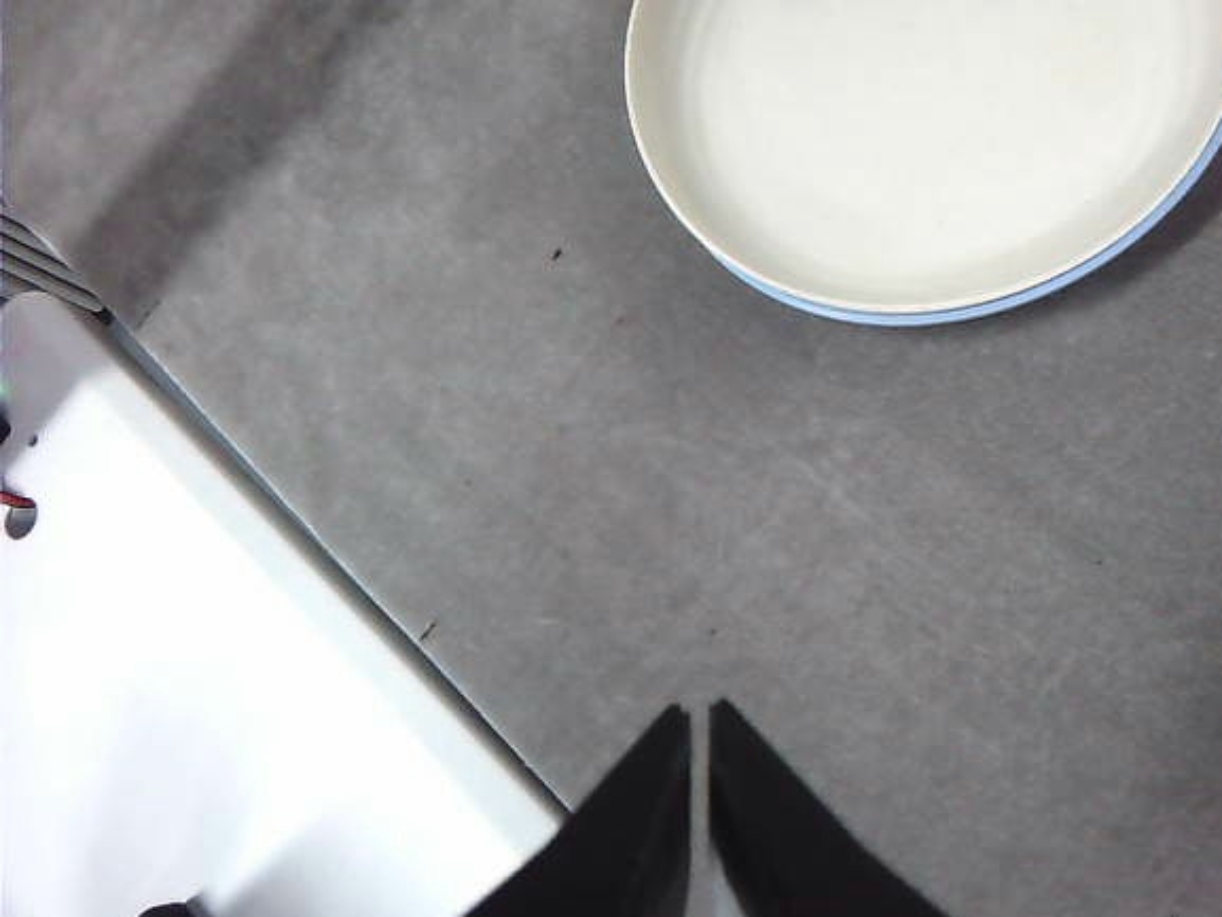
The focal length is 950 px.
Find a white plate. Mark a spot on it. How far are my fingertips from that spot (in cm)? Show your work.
Where the fingertips would meet: pixel (702, 734), depth ≈ 12.3 cm
White plate: pixel (886, 159), depth ≈ 34.2 cm
Ahead = object depth - fingertip depth = 34.2 - 12.3 = 21.9 cm
Right of the fingertips ≈ 6.7 cm
Down from the fingertips ≈ -15.3 cm
Straight-line distance = √(ahead² + right² + down²) = √(21.9² + 6.7² + (-15.3)²) = 27.5 cm
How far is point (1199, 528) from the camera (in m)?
0.290
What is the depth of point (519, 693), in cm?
34.8
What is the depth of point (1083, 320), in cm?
31.5
